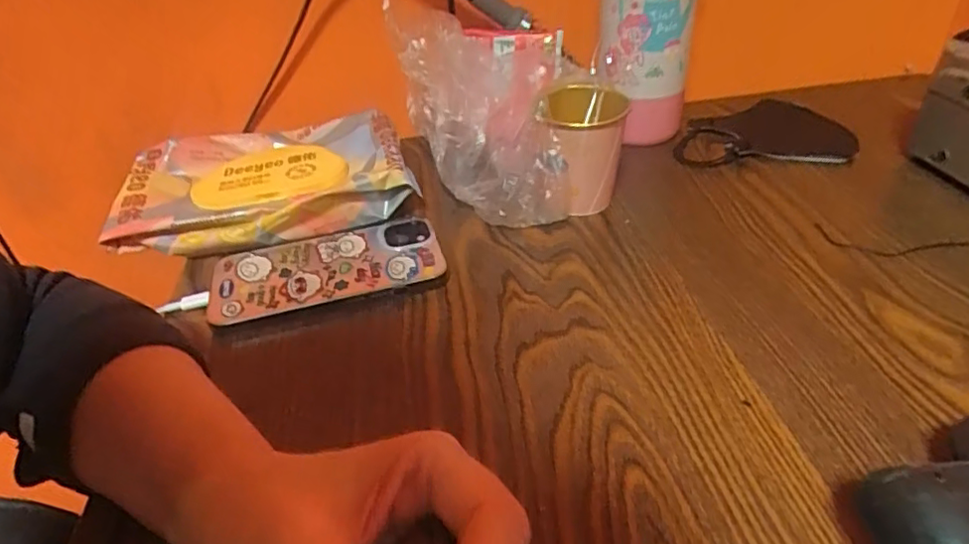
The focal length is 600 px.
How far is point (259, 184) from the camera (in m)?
0.431
